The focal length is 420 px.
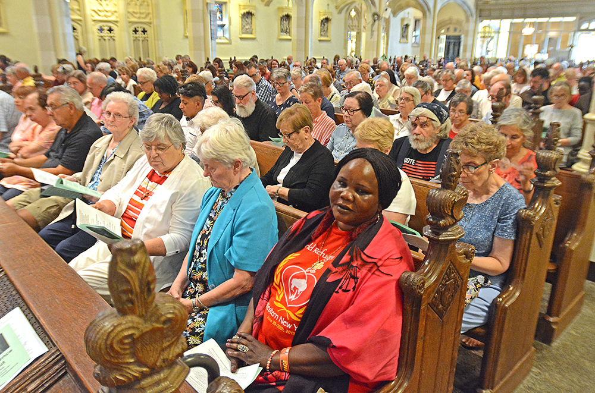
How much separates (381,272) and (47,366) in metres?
1.03

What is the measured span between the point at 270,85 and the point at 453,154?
6.31m

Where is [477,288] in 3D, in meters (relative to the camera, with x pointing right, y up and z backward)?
(0.94, -0.48, -2.21)

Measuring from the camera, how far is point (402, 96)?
14.4ft

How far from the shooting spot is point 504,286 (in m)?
2.19

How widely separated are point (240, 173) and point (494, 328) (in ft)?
4.95

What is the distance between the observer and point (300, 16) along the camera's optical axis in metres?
17.4

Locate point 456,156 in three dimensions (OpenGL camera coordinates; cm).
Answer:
(52, 13, -138)

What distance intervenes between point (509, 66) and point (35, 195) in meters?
12.8

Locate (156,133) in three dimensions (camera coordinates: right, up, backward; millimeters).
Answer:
(-845, 377, -2533)

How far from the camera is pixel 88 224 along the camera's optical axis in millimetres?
2363

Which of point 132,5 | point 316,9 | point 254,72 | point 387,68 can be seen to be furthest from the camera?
point 316,9

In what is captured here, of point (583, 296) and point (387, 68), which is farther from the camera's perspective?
point (387, 68)

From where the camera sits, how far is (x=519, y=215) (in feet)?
6.78

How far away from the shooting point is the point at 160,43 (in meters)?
20.2

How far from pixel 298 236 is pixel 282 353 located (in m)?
0.45

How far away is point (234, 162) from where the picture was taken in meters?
2.13

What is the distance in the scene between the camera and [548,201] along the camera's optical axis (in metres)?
2.20

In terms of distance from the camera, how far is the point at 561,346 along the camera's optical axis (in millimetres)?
2777

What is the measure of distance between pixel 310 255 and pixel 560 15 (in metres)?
32.4

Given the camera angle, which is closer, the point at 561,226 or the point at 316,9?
the point at 561,226

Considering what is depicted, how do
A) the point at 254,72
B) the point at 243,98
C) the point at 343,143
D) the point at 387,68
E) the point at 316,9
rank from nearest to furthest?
the point at 343,143 → the point at 243,98 → the point at 254,72 → the point at 387,68 → the point at 316,9
